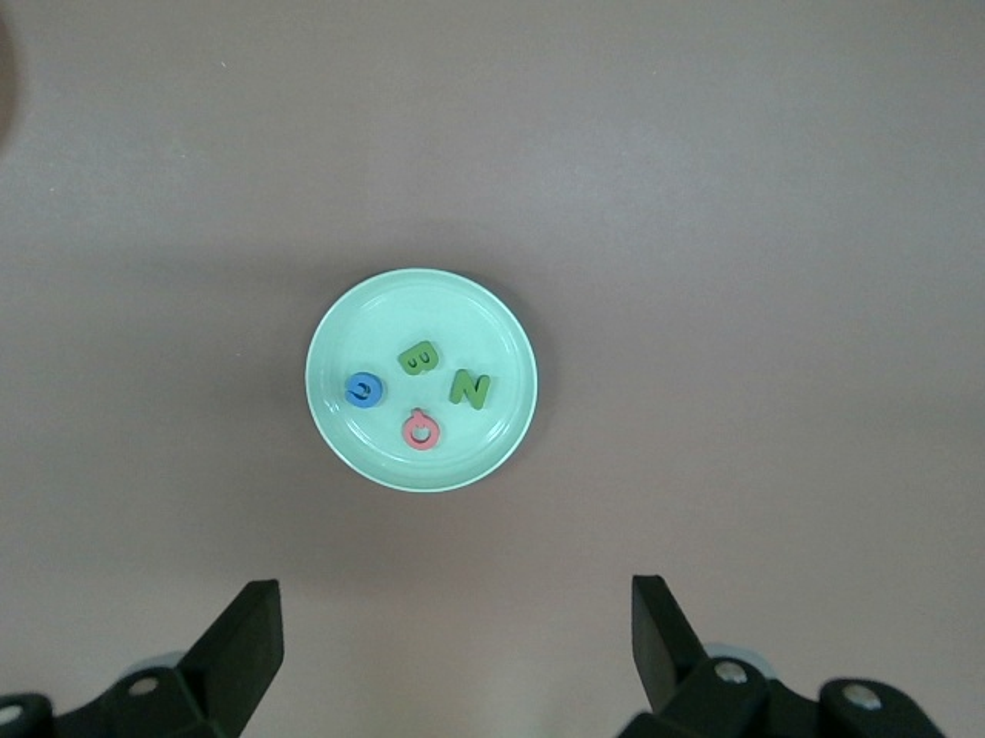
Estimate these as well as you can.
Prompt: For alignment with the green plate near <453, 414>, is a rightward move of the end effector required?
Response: no

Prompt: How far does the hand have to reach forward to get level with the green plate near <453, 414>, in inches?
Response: The green plate near <453, 414>: 14.7 inches.

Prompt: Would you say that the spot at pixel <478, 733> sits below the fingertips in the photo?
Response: Yes.

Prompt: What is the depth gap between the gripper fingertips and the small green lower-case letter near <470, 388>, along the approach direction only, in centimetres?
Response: Approx. 36.6 centimetres.

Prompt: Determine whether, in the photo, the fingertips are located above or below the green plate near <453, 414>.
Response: In the photo, the fingertips are below the green plate near <453, 414>.

